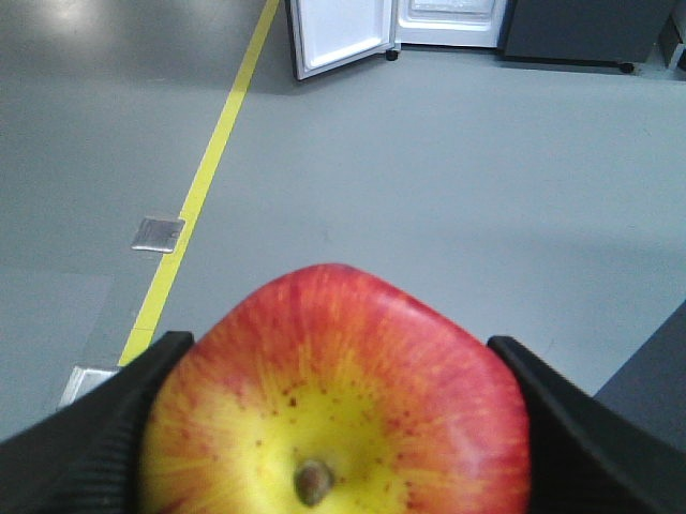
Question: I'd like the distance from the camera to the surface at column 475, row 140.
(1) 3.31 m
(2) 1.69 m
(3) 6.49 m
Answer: (2)

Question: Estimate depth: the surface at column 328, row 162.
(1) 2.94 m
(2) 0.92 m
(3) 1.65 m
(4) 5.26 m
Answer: (3)

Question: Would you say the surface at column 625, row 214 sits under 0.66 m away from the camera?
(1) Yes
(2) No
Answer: (2)

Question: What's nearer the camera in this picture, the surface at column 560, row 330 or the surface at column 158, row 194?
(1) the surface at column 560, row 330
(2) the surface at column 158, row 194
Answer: (1)

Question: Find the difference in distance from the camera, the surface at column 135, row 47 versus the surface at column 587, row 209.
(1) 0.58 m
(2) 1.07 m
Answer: (1)

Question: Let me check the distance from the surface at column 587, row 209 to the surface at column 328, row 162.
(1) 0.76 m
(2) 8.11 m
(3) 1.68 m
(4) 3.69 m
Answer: (1)

